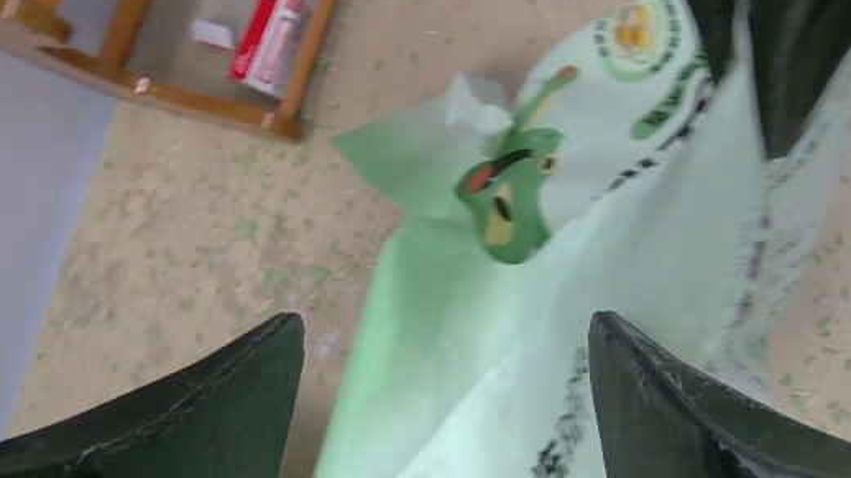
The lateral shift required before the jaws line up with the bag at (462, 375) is 0.003 m right.
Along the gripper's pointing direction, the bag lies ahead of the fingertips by 0.019 m.
